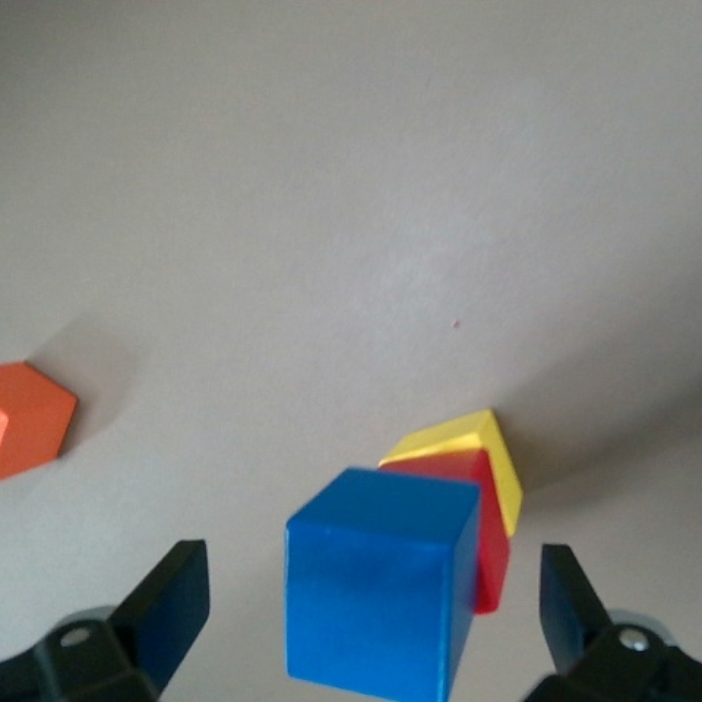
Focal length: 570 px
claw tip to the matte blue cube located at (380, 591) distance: 15 mm.
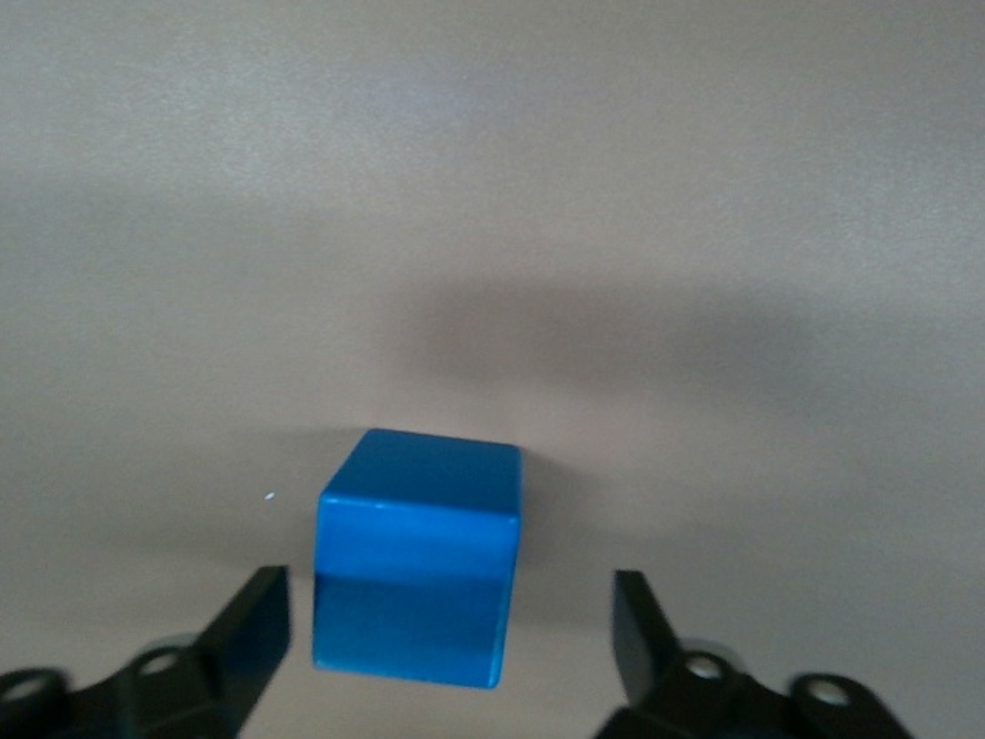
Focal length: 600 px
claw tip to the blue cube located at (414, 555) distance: 30 mm.
